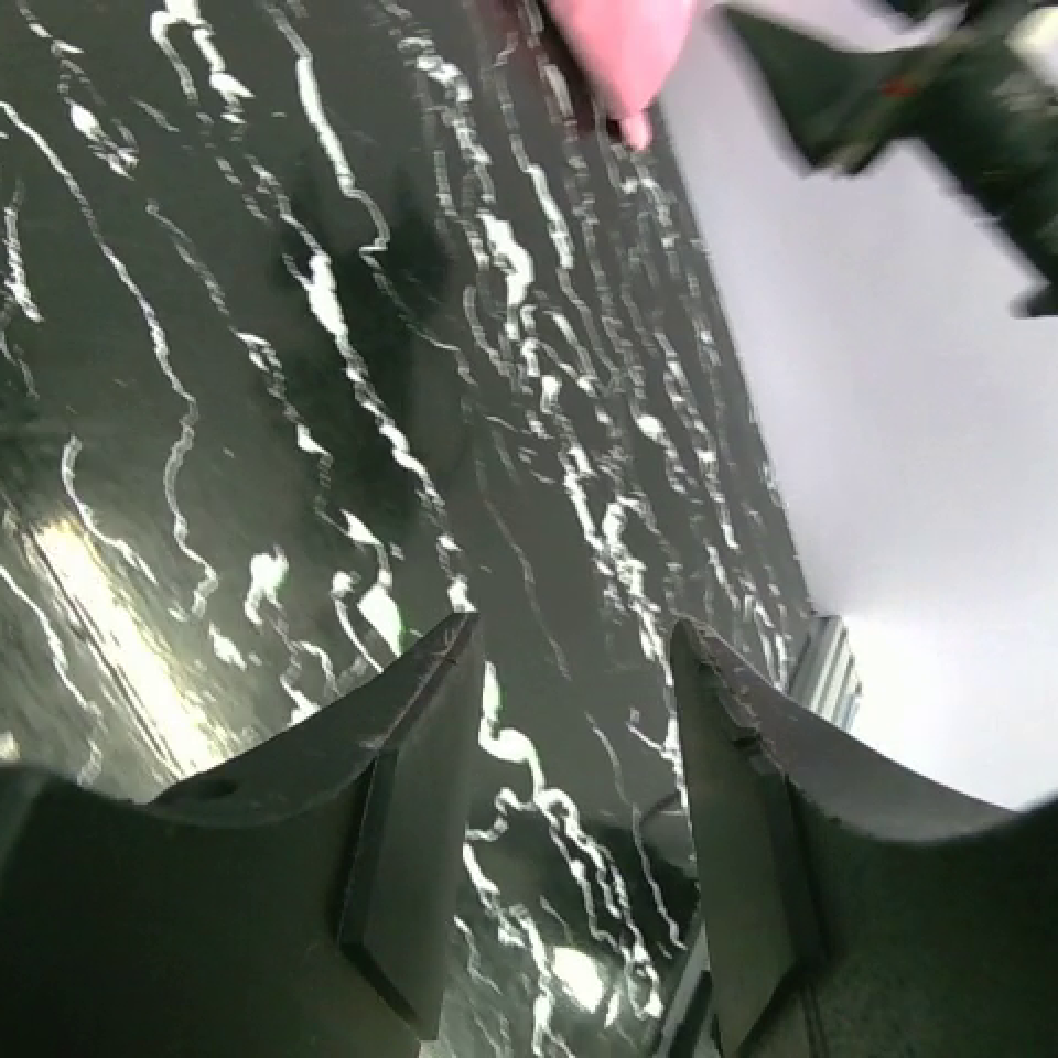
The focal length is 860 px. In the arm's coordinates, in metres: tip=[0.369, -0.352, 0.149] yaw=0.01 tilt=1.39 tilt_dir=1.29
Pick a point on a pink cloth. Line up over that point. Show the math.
Pink cloth: pixel (627, 42)
Spot straight below the gripper: (132, 710)
Gap right in the picture ≈ 0.178 m
Gap up in the picture ≈ 0.390 m
Picture right, in the arm's axes = (cos(yaw), sin(yaw)) = (cos(0.01), sin(0.01)) = (1.000, 0.010)
Picture up, in the arm's axes = (-sin(yaw), cos(yaw)) = (-0.010, 1.000)
Move = gap right × picture right + gap up × picture up = 0.178 × (1.000, 0.010) + 0.390 × (-0.010, 1.000) = (0.174, 0.392) m
Goal = tip + move = (0.369, -0.352) + (0.174, 0.392) = (0.543, 0.040) m
Distance to move = √(0.174² + 0.392²) = 0.429 m
Already lined up (within 0.02 m)? 0.429 ≥ 0.02, so no
